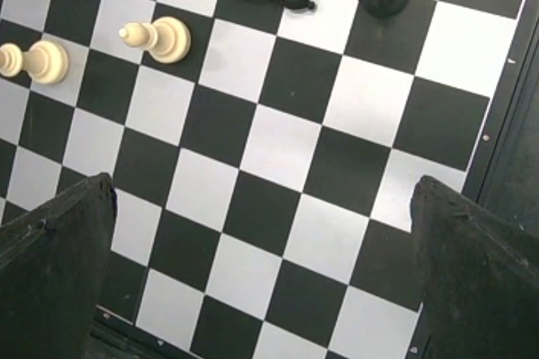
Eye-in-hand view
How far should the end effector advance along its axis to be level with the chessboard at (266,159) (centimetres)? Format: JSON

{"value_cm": 9.9}

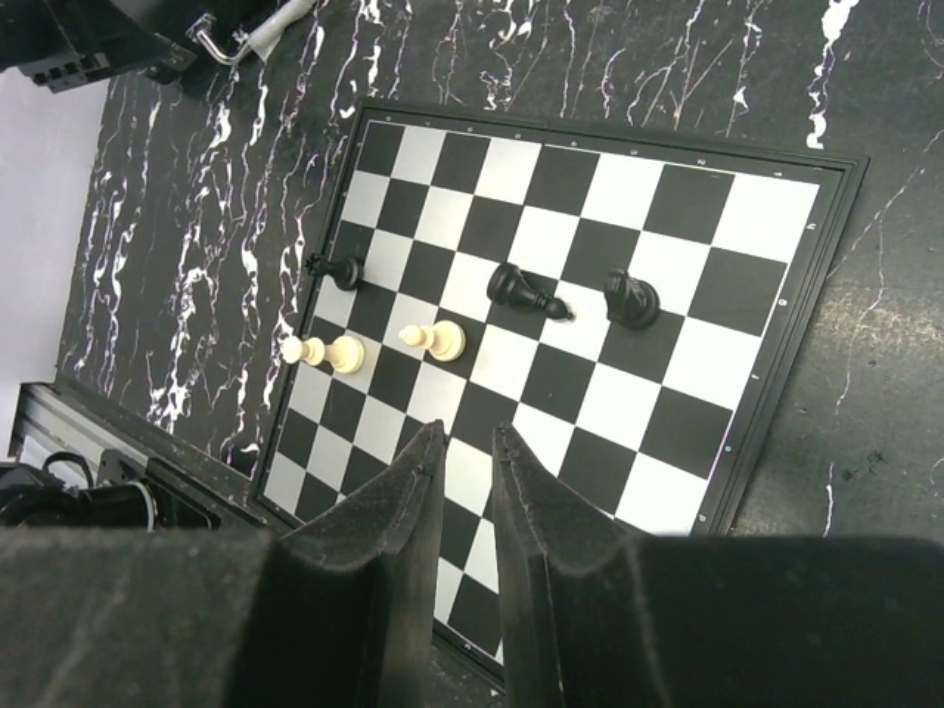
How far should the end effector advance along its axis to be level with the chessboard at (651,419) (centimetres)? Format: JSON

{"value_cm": 8.3}

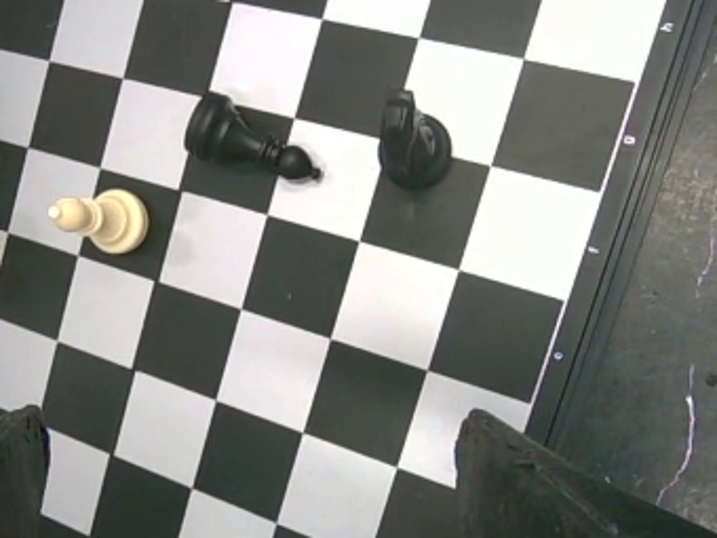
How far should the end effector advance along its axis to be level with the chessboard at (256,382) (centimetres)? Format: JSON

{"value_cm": 9.9}

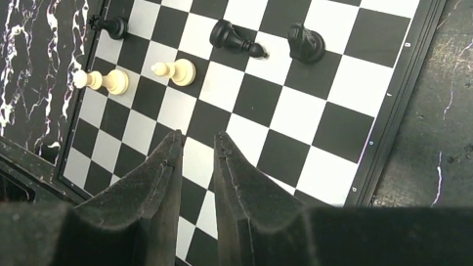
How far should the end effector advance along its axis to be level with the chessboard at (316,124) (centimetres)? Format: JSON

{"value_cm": 8.5}

